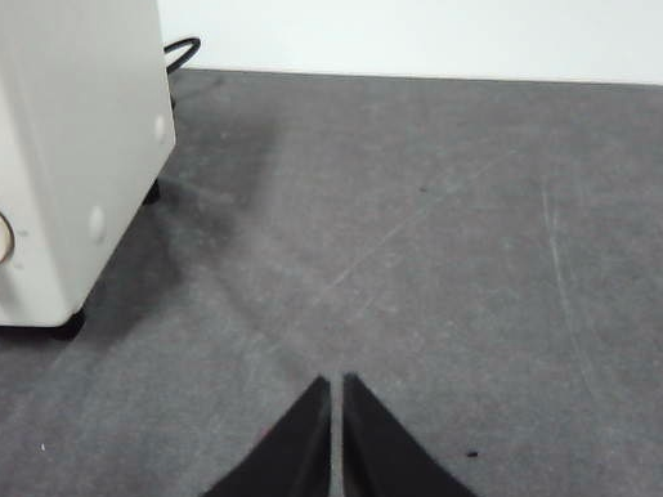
(1) hey which is further back, point (99, 484) or point (636, 385)
Solution: Point (636, 385).
(2) Point (22, 403) and point (99, 484): distance? Answer in centimetres.
Solution: 6.1 cm.
(3) Which object, point (460, 39) or point (22, 403), has more distance to the camera?
Solution: Point (460, 39).
(4) Which object, point (531, 307) or point (35, 34), has more distance to the camera?
Solution: Point (531, 307).
